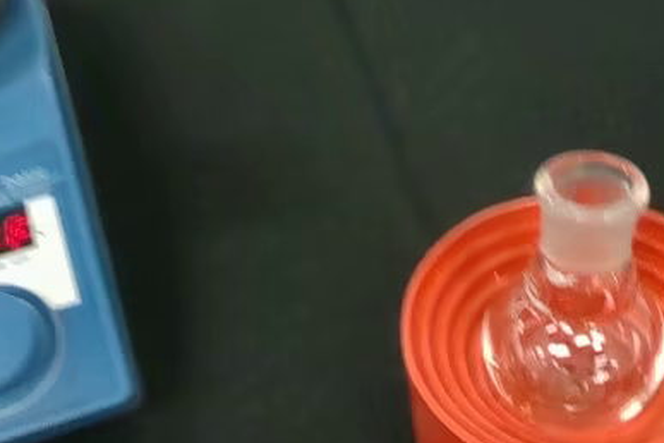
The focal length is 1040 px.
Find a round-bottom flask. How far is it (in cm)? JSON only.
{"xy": [577, 303], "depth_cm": 27.1}
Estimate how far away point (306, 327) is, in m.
0.354
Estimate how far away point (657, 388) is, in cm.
28.1
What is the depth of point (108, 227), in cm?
39.6
